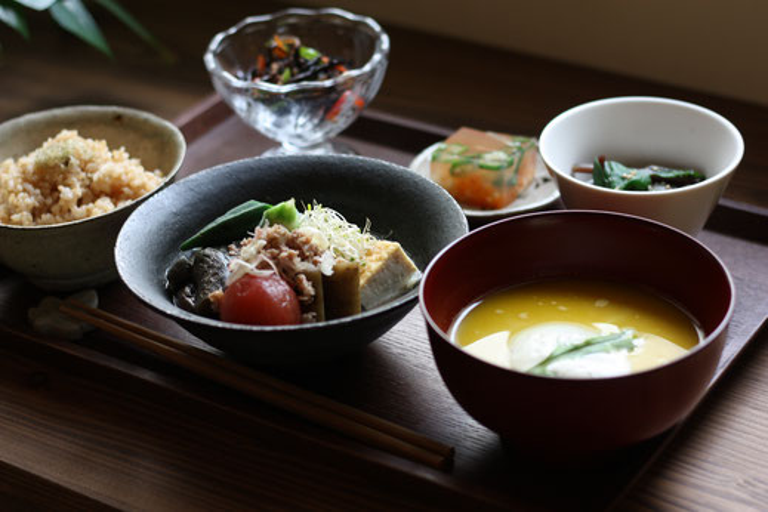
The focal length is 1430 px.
Input: Width of the red lacquer soup bowl at (576, 258) greater than 0.17 meters?
Output: nope
Input: What would you say the width of the wooden chopstick at (273, 389) is (m)?
Output: 0.009 meters
Input: What size is the white ceramic bowl at (644, 147) along its longest edge (m)?
Output: 0.097 meters
Input: Okay, and how long is the simmered vegetables at (287, 267) (m)?
Output: 0.106 meters
Input: Before I go further, how long is the black ceramic bowl at (278, 182) (m)?
Output: 0.161 meters
